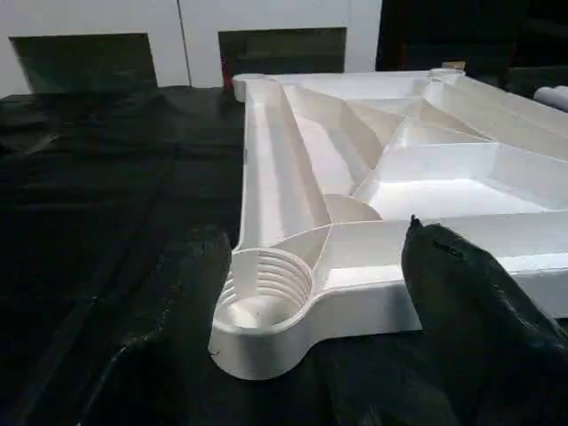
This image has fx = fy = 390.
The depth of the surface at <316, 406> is 15.9 cm.
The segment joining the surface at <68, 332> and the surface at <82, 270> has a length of 5.2 cm.
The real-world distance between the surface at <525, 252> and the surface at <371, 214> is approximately 9.6 cm.
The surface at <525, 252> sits 23.0 cm from the camera.
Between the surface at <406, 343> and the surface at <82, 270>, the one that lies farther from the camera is the surface at <82, 270>.
